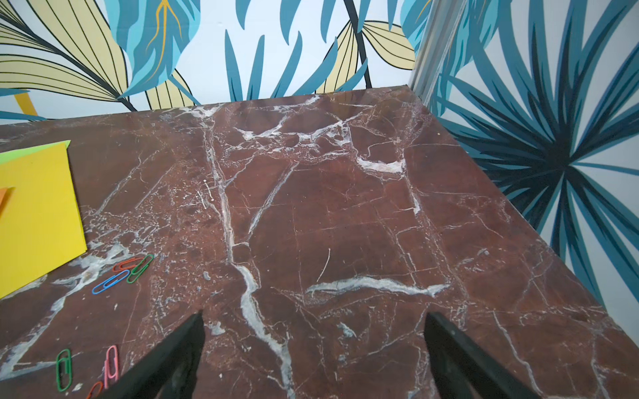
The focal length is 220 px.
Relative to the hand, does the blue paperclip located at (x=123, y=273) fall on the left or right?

The answer is left.

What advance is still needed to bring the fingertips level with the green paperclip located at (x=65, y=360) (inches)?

1.4 in more.

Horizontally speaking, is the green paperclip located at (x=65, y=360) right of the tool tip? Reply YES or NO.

NO.

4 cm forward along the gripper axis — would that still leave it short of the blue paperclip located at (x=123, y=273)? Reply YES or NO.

YES.

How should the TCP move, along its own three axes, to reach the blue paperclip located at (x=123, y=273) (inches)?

Go 7.2 in to the left, 2.7 in down and 3.8 in forward.

